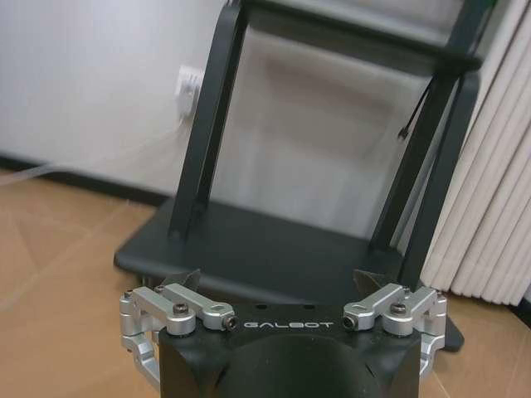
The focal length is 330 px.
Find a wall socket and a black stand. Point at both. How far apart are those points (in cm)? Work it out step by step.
Wall socket: pixel (191, 76), depth ≈ 90.2 cm
Black stand: pixel (253, 256), depth ≈ 73.4 cm
Gap in the image plane ≈ 50.6 cm
Depth gap = 90.2 - 73.4 = 16.8 cm
Total distance = sqrt(gap in the image plane^2 + depth gap^2) = sqrt(50.6^2 + 16.8^2) = 53.3 cm
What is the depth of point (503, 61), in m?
0.764
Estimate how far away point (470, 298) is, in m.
0.986
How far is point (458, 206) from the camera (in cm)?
85.5
